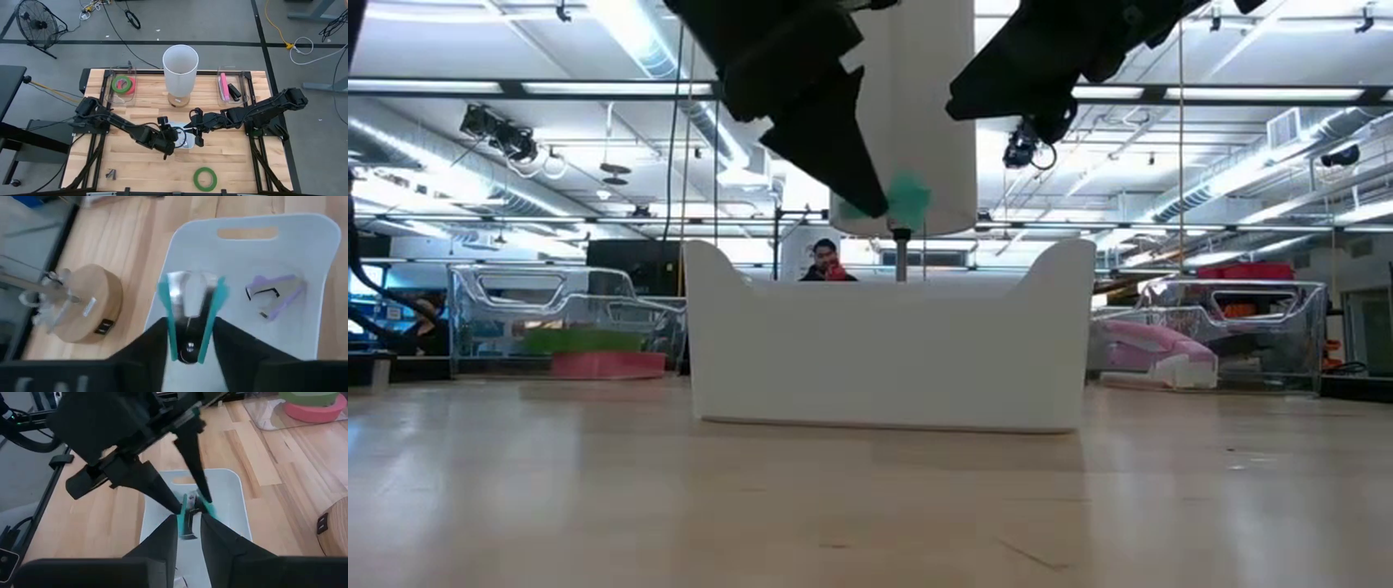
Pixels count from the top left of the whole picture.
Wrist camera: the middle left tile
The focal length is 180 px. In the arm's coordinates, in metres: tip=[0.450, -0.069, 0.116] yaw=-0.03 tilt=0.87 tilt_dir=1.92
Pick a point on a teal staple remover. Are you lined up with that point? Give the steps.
Teal staple remover: pixel (209, 327)
Going straight down, the gripper lands at: (191, 326)
Gap right in the picture ≈ 0.013 m
Gap up in the picture ≈ -0.005 m
Picture right, in the arm's axes = (cos(yaw), sin(yaw)) = (cos(-0.03), sin(-0.03)) = (1.000, -0.030)
Picture up, in the arm's axes = (-sin(yaw), cos(yaw)) = (0.030, 1.000)
Move = gap right × picture right + gap up × picture up = 0.013 × (1.000, -0.030) + (-0.005) × (0.030, 1.000) = (0.013, -0.005) m
Target = tip + move = (0.450, -0.069) + (0.013, -0.005) = (0.463, -0.074) m
Distance to move = √(0.013² + (-0.005)²) = 0.014 m
Lined up (within 0.02 m)? 0.014 < 0.02, so yes
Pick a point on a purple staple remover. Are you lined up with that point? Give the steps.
Purple staple remover: pixel (274, 294)
Going straight down, the gripper lands at: (191, 326)
Gap right in the picture ≈ 0.062 m
Gap up in the picture ≈ 0.055 m
Picture right, in the arm's axes = (cos(yaw), sin(yaw)) = (cos(-0.03), sin(-0.03)) = (1.000, -0.030)
Picture up, in the arm's axes = (-sin(yaw), cos(yaw)) = (0.030, 1.000)
Move = gap right × picture right + gap up × picture up = 0.062 × (1.000, -0.030) + 0.055 × (0.030, 1.000) = (0.064, 0.053) m
Target = tip + move = (0.450, -0.069) + (0.064, 0.053) = (0.514, -0.016) m
Distance to move = √(0.064² + 0.053²) = 0.083 m
Lined up (within 0.02 m)? 0.083 ≥ 0.02, so no
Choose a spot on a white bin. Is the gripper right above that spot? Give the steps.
White bin: pixel (326, 260)
Going straight down, the gripper lands at: (191, 326)
Gap right in the picture ≈ 0.097 m
Gap up in the picture ≈ 0.055 m
Picture right, in the arm's axes = (cos(yaw), sin(yaw)) = (cos(-0.03), sin(-0.03)) = (1.000, -0.030)
Picture up, in the arm's axes = (-sin(yaw), cos(yaw)) = (0.030, 1.000)
Move = gap right × picture right + gap up × picture up = 0.097 × (1.000, -0.030) + 0.055 × (0.030, 1.000) = (0.099, 0.052) m
Target = tip + move = (0.450, -0.069) + (0.099, 0.052) = (0.549, -0.017) m
Distance to move = √(0.099² + 0.052²) = 0.112 m
Lined up (within 0.02 m)? 0.112 ≥ 0.02, so no
